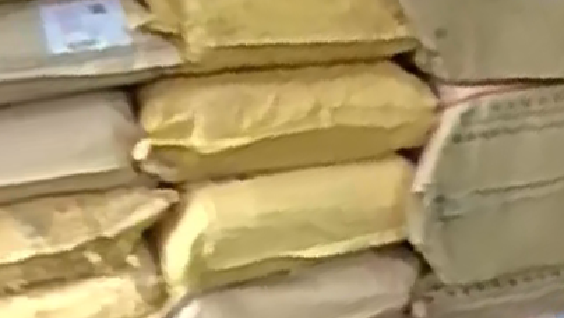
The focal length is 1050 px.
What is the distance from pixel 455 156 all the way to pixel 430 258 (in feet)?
0.600

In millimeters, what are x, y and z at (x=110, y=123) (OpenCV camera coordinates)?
(-222, -46, 1367)

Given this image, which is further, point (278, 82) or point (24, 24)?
point (278, 82)

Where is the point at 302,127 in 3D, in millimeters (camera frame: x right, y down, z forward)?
(28, -44, 1469)

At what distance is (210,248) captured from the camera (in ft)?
4.711

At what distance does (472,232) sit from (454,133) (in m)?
0.213

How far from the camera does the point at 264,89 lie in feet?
4.756

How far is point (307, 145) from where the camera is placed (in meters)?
1.479

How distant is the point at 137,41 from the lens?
1.295 meters

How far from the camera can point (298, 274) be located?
151.2 cm

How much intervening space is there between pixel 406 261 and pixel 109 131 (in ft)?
1.641

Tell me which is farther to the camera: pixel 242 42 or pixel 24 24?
pixel 242 42

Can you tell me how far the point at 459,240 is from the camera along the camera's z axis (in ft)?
5.189

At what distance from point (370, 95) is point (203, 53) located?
25.4 cm

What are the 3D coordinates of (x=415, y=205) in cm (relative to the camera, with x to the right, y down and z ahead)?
(18.8, 6.6, 147.6)

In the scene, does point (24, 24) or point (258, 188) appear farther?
point (258, 188)

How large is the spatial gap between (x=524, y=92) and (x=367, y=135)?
0.736ft

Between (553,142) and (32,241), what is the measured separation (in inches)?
29.98

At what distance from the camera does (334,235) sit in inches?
58.54

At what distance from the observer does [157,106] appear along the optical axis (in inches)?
53.47

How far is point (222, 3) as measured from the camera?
4.447 ft
